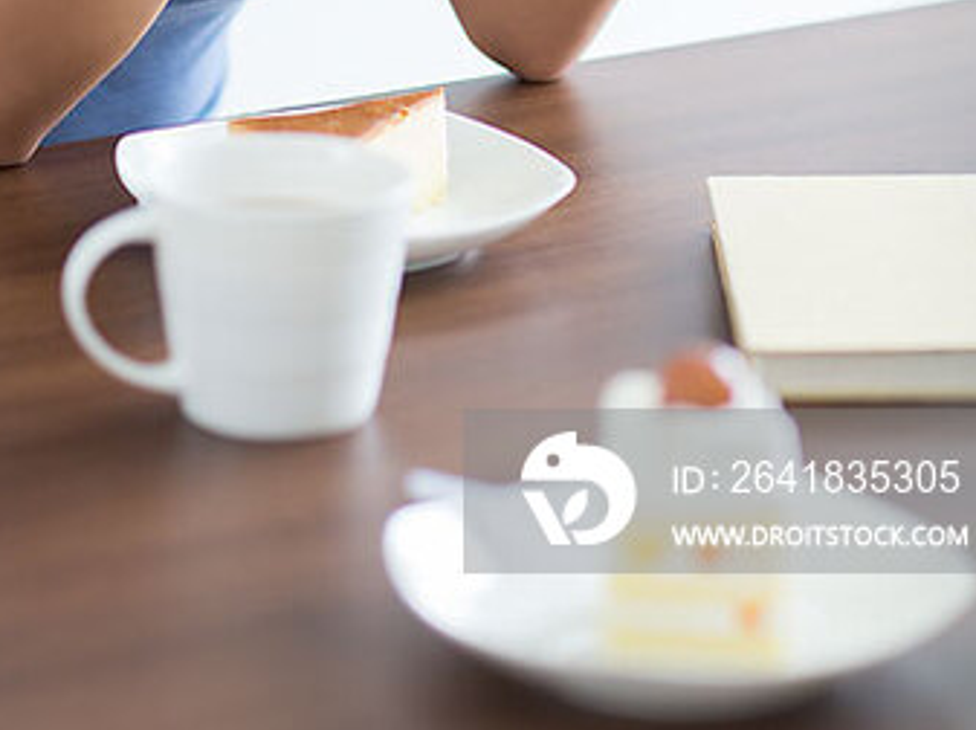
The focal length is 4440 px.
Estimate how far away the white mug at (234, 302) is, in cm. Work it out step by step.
Endpoints: (60, 283), (401, 283)
Real size ≈ 10.9 cm
Size in the image = 401 - 60 = 341 px
Depth = focal length × real size / size in the image = 4440 × 10.9 / 341 = 141.9 cm
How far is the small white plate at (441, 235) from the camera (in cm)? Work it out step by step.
Endpoints: (135, 200), (572, 171)
Real size ≈ 16.0 cm
Size in the image = √((572 - 135)² + (200 - 171)²) = 438 px
Depth = focal length × real size / size in the image = 4440 × 16.0 / 438 = 162.2 cm
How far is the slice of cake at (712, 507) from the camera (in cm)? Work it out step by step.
Endpoints: (700, 345), (706, 667)
Real size ≈ 9.6 cm
Size in the image = √((706 - 700)² + (667 - 345)²) = 322 px
Depth = focal length × real size / size in the image = 4440 × 9.6 / 322 = 132.4 cm
